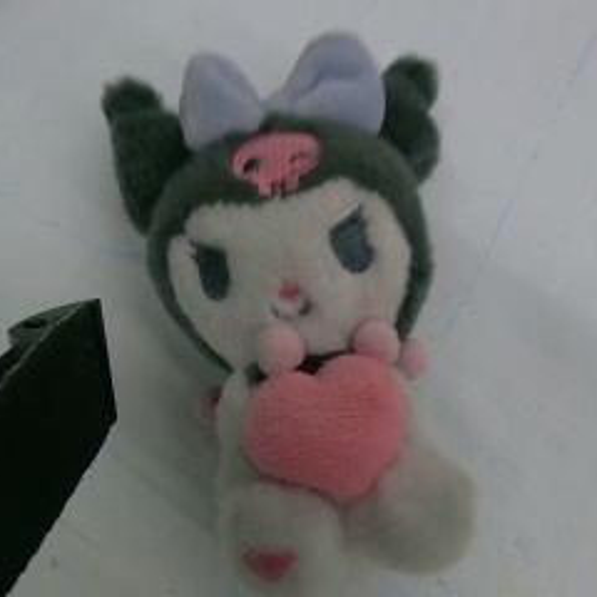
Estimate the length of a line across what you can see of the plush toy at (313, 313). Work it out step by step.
True size: about 9.8 cm
Opposite edges: (270, 97), (362, 558)
Apparent size = sqrt((362 - 270)^2 + (558 - 97)^2) = 470 px
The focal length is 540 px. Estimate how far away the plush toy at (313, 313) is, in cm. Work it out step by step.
Depth = focal length * true size / apparent size = 540 * 9.8 / 470 = 11.3 cm
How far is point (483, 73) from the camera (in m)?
0.179
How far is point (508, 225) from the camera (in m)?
0.165
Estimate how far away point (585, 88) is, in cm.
18.0
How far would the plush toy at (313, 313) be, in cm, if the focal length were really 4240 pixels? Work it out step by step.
Depth = focal length * true size / apparent size = 4240 * 9.8 / 470 = 88.4 cm
